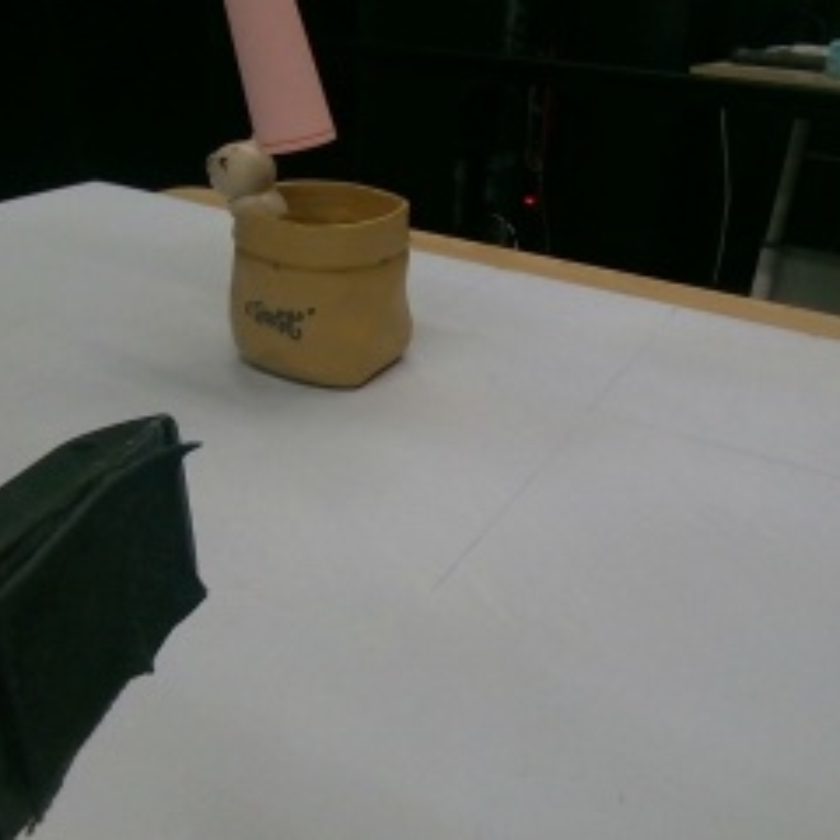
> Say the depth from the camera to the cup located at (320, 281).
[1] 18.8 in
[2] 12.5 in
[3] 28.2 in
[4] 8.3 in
2
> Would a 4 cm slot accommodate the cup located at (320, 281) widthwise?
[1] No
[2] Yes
1
